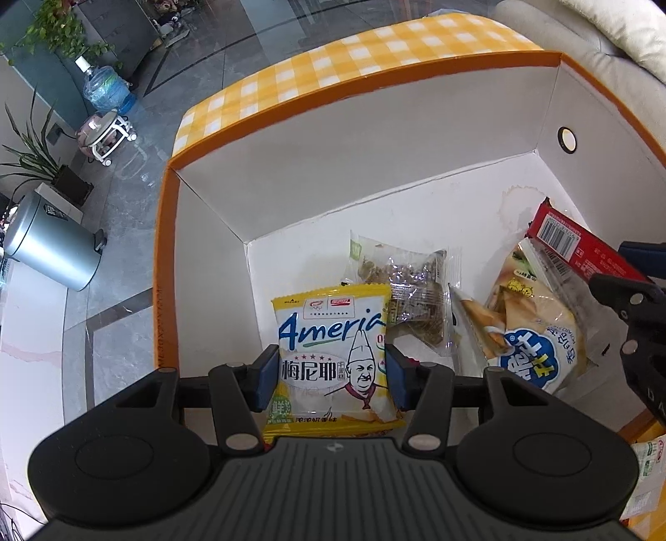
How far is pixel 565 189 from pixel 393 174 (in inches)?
6.18

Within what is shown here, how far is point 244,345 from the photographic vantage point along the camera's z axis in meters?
0.20

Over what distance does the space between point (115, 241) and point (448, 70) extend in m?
1.20

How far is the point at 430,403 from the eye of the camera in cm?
7.8

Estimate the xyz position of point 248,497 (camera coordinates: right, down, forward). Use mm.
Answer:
(-15, 39, 44)

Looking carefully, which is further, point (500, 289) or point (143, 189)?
point (143, 189)

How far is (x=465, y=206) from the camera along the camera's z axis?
8.96 inches

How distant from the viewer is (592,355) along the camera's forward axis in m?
0.15

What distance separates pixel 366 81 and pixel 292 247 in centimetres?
14.1

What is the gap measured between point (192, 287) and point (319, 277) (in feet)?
0.33

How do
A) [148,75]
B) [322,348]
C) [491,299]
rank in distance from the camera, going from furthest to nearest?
[148,75], [491,299], [322,348]

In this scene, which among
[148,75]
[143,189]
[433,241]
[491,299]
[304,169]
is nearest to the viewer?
[491,299]

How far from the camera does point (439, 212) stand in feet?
0.76

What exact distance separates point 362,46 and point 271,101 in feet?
0.54

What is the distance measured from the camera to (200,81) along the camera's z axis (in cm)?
131.4

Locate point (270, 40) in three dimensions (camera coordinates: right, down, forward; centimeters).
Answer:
(-36.2, -133.3, 133.9)

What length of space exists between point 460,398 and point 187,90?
1.83 meters

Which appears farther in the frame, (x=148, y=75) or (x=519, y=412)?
(x=148, y=75)

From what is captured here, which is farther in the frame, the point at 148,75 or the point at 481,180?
the point at 148,75

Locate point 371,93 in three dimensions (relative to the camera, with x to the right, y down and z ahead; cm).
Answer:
(2.1, -10.9, 15.8)

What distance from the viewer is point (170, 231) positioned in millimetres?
153

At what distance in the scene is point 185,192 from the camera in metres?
0.18

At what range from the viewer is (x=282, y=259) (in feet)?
0.81
